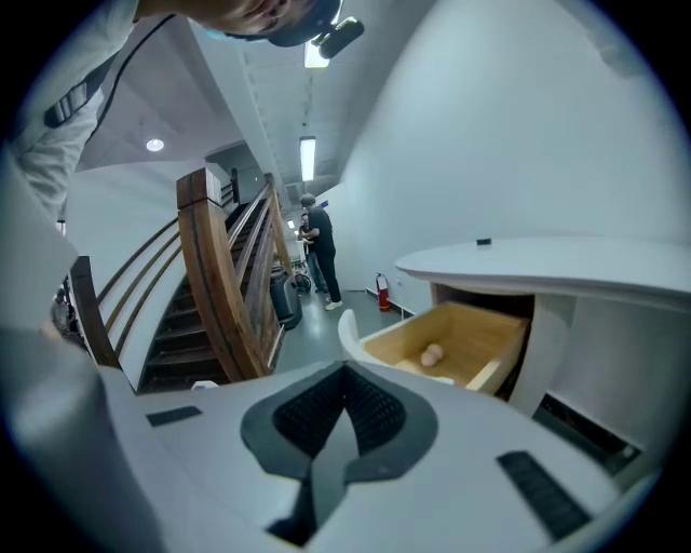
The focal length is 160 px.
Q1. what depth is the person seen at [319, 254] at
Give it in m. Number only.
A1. 2.283

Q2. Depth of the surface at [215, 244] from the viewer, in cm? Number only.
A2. 55.6

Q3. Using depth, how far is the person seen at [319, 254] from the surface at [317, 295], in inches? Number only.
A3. 47.9

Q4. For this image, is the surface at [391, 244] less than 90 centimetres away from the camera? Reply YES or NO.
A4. NO

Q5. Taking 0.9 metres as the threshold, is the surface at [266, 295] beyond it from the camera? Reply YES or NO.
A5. YES

